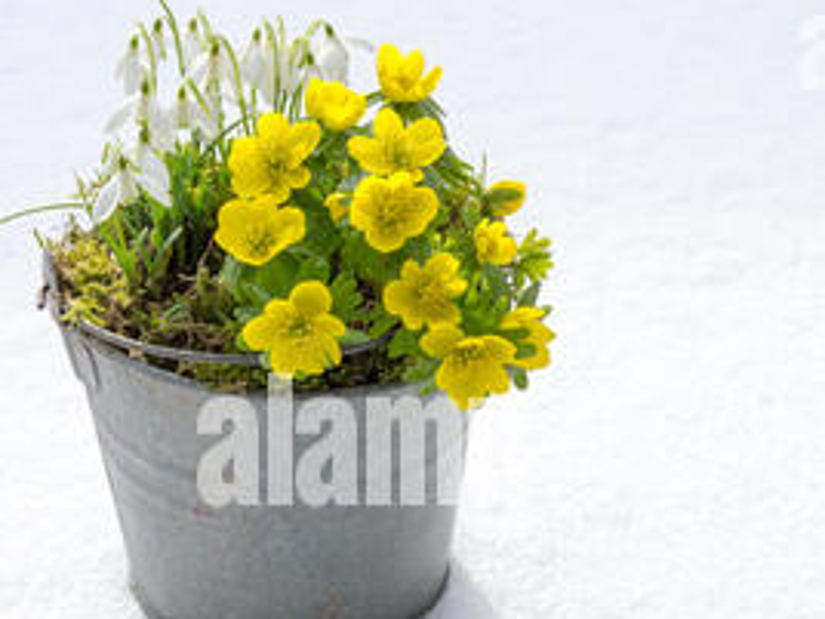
<question>Work out how far the yellow flower at (297, 331) is from the camera's viewpoint. Answer in a sentence.</question>
<answer>From the lens, the yellow flower at (297, 331) is about 719 millimeters away.</answer>
<question>What distance is the flower stem at (4, 220) from the camera at? Answer in a sentence.</question>
<answer>Measured from the camera, the flower stem at (4, 220) is 728 millimeters away.</answer>
<question>I want to know how far the bucket rim at (155, 346) is from the camera. Answer in a sentence.</question>
<answer>Looking through the camera, the bucket rim at (155, 346) is about 739 millimeters away.</answer>
<question>what is distance of the galvanized metal bucket at (266, 540) to the camera
Answer in a sentence.</question>
<answer>The camera sees the galvanized metal bucket at (266, 540) at a depth of 797 millimeters.</answer>
<question>I'm trying to tell which is farther from the camera, the spot at (647, 571) or the spot at (401, 198). Answer in a sentence.</question>
<answer>Given the spot at (647, 571) and the spot at (401, 198), the farther one from the lens is the spot at (647, 571).</answer>
<question>From the camera, how far is the spot at (583, 521)? Answer in a sentence.</question>
<answer>Looking through the camera, the spot at (583, 521) is about 936 millimeters away.</answer>
